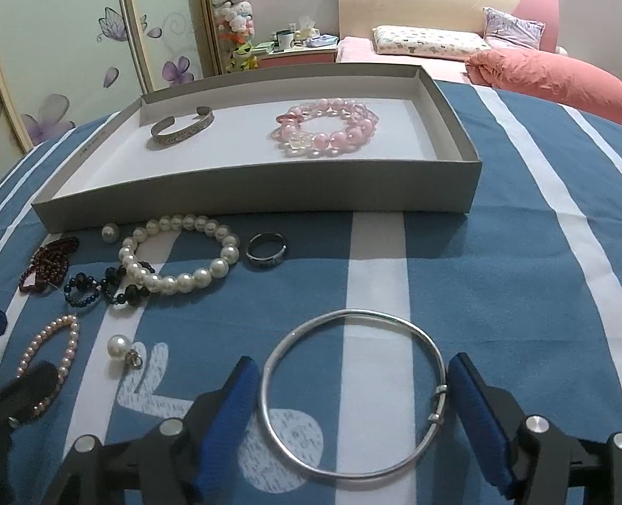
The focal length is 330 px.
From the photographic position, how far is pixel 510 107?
0.28 m

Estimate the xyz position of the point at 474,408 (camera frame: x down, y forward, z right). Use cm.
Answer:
(4.5, 7.8, 4.7)

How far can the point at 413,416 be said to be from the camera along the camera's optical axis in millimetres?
102

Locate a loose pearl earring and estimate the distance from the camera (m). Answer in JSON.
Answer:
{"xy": [121, 349], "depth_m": 0.126}

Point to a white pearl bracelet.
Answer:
(178, 252)

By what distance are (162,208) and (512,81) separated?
1.11 m

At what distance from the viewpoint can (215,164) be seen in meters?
0.23

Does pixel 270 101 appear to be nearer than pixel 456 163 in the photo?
No

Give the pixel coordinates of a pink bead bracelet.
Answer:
(327,126)

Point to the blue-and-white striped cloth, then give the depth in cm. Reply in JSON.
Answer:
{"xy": [541, 306], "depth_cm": 12.3}

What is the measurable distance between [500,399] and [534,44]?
91.80 inches

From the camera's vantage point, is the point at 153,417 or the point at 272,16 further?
the point at 272,16

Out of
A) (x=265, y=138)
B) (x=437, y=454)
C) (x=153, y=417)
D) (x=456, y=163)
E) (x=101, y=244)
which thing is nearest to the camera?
(x=437, y=454)

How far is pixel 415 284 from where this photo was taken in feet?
0.46

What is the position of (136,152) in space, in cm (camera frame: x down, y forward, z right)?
(-10.2, 28.3, -17.7)

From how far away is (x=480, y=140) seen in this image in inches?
9.09

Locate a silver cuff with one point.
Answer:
(178, 128)

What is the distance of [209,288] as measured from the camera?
154 millimetres

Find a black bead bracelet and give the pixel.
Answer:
(95, 287)

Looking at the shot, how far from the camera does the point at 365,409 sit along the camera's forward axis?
0.11 metres

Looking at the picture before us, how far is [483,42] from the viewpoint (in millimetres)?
1409

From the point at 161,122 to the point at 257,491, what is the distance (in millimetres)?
336

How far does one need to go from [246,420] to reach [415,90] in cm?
31.5
